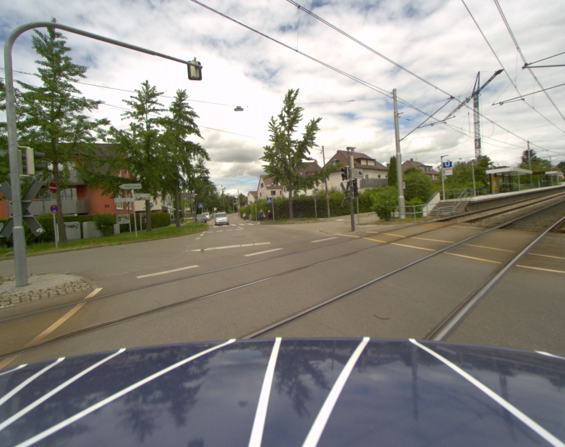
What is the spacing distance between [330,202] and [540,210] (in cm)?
1755

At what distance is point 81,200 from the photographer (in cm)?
2447

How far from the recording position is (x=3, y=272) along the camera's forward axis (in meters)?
9.15

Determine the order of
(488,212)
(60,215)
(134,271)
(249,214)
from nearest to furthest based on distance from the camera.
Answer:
(134,271) < (60,215) < (488,212) < (249,214)

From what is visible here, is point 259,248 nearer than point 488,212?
Yes

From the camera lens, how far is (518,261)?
21.0ft

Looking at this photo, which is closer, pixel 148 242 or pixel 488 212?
pixel 148 242

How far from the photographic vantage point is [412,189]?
21.8m

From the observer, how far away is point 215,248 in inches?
434

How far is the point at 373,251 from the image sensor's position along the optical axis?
8411 mm

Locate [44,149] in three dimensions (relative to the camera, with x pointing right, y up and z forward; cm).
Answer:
(-1289, 398, 1369)

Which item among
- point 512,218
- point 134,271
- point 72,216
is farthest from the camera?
point 72,216

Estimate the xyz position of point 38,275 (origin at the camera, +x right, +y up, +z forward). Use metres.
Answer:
(-7.47, -1.58, 7.97)

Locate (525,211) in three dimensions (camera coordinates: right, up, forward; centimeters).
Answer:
(1795, 89, 1940)

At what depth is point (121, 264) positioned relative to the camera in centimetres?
896

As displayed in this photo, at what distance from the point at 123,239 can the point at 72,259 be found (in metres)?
4.54

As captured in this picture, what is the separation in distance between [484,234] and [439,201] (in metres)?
14.5

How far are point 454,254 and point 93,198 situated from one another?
2906cm

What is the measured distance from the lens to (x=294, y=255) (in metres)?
8.33

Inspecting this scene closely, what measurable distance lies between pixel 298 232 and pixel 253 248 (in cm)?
688

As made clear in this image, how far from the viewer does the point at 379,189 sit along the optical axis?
36.5m

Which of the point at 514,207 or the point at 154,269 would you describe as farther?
the point at 514,207

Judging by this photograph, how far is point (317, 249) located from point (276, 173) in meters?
20.7
